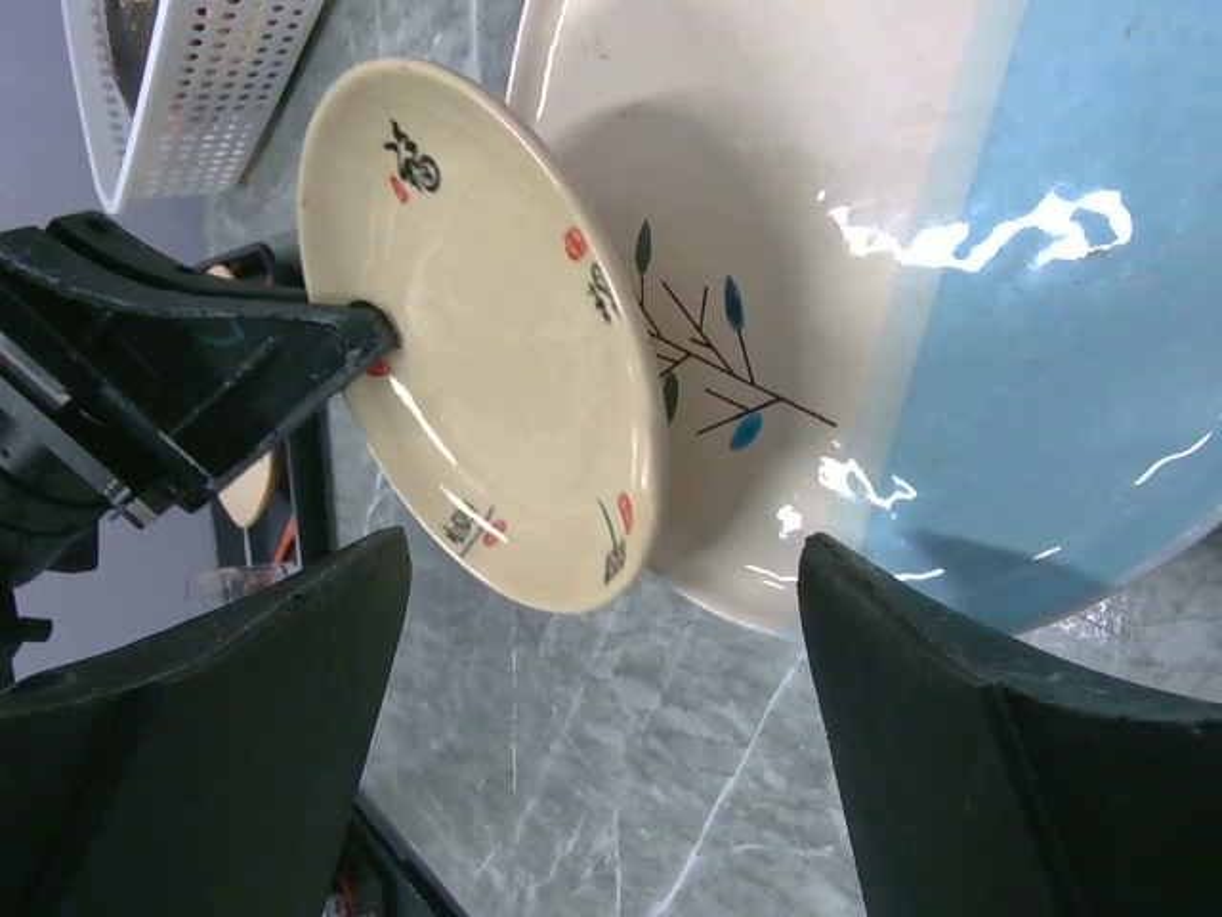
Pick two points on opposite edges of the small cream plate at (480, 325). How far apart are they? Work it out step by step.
True span ≈ 14.4 cm
Edges: (380, 59), (587, 610)
Apparent span = sqrt((587 - 380)^2 + (610 - 59)^2) = 589 px
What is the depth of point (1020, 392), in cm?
13.2
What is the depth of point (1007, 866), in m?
0.069
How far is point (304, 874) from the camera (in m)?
0.103
